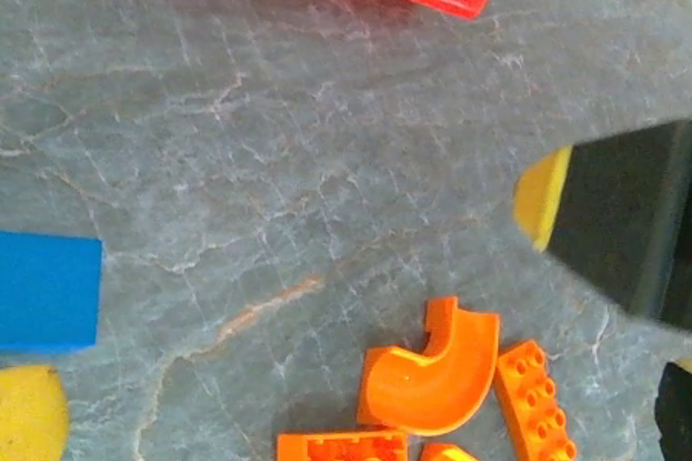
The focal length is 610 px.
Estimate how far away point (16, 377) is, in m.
0.086
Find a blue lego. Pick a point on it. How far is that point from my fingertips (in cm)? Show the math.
Where the fingertips would meet: pixel (356, 394), depth: about 9.4 cm
Blue lego: pixel (20, 291), depth: about 16.7 cm
Forward = object depth - fingertip depth = 16.7 - 9.4 = 7.3 cm
Right of the fingertips: about -9.2 cm
Down from the fingertips: about -0.1 cm
Distance = sqrt(forward^2 + right^2 + down^2) = sqrt(7.3^2 + (-9.2)^2 + (-0.1)^2) = 11.7 cm
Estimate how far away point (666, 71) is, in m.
0.557
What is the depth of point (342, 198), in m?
0.285
